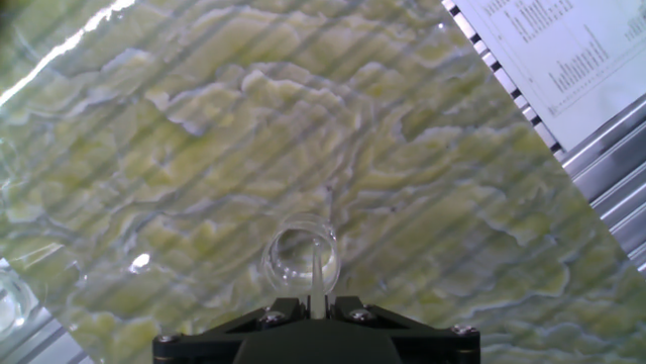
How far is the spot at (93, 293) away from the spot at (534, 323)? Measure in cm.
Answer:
53.9 centimetres
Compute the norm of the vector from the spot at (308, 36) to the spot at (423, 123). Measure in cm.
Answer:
16.7 centimetres
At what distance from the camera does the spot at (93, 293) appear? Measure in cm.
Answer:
56.0 centimetres
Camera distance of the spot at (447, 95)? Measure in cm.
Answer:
53.1 centimetres
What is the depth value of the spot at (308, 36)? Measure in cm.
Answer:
52.7 centimetres
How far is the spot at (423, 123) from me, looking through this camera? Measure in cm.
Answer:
53.5 centimetres
